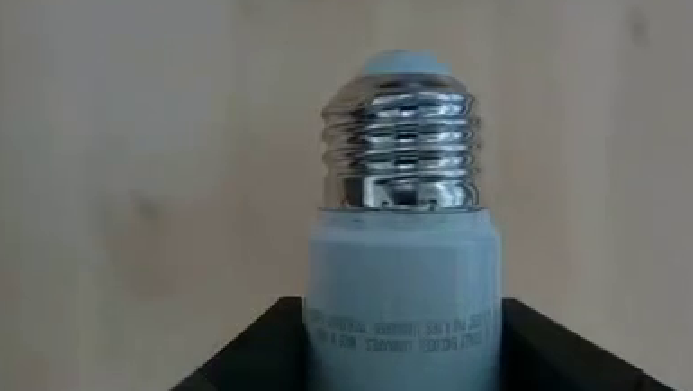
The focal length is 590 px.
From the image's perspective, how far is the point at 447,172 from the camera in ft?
0.29

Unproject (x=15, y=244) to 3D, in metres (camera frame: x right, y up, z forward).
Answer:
(-0.108, -0.016, 0.188)

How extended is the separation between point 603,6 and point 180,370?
0.659 ft

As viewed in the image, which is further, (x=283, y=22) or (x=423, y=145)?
(x=283, y=22)

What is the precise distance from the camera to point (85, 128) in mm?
189

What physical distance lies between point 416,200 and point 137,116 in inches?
5.23

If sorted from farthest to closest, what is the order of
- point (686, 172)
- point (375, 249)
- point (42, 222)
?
point (686, 172)
point (42, 222)
point (375, 249)

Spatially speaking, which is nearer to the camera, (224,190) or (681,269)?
(224,190)

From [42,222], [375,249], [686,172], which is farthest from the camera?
[686,172]

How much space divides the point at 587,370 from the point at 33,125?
179 mm

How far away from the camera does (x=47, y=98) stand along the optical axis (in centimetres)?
18.7

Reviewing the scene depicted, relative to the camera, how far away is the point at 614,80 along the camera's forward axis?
0.22 metres

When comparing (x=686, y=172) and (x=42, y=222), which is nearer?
(x=42, y=222)

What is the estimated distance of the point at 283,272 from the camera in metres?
0.20

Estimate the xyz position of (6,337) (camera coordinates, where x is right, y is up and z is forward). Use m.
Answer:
(-0.113, -0.047, 0.190)

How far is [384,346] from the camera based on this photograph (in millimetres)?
84

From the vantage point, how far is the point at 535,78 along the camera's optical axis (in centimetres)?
21.4

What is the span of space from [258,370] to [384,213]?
0.098 feet

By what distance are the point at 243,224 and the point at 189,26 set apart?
0.07 m

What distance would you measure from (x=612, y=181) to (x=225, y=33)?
15.2 centimetres

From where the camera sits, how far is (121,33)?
189 millimetres

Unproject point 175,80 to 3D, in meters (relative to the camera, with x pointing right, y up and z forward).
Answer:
(-0.056, 0.038, 0.193)

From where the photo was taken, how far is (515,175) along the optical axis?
21.6 cm
